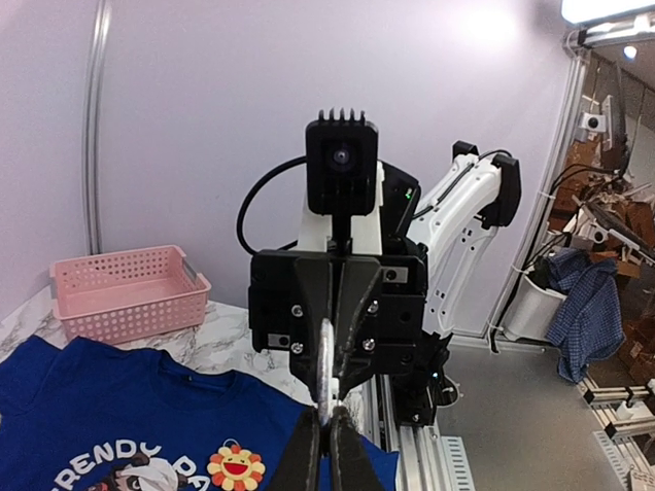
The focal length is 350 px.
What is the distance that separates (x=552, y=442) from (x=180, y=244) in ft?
2.940

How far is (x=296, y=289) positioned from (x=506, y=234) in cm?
67.6

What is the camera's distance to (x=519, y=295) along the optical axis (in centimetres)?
76.3

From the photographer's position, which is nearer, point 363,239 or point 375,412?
point 363,239

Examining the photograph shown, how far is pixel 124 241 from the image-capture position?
77.9 centimetres

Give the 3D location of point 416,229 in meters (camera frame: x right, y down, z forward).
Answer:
(0.090, -0.017, 0.348)

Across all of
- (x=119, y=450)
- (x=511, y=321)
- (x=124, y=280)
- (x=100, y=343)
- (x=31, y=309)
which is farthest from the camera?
(x=511, y=321)

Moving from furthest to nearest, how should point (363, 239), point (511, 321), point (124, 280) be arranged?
1. point (511, 321)
2. point (124, 280)
3. point (363, 239)

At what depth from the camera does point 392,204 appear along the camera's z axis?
0.259m

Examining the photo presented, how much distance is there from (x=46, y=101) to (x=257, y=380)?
67.5cm

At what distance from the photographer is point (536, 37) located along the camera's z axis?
54.5cm

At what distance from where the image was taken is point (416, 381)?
0.562 meters

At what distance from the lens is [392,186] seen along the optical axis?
25.6cm

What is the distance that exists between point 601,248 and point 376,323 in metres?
0.877

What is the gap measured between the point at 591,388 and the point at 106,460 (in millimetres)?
975

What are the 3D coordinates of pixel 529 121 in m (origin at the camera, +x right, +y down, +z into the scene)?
(0.421, -0.255, 0.615)

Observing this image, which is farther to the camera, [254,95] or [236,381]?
[254,95]

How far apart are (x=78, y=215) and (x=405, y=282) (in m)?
0.827

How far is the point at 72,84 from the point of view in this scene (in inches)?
22.29

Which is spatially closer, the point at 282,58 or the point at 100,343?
the point at 100,343

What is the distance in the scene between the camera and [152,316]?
560 millimetres

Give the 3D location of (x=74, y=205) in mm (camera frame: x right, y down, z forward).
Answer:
(-598, -93, 679)

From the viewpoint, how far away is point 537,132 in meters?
0.621
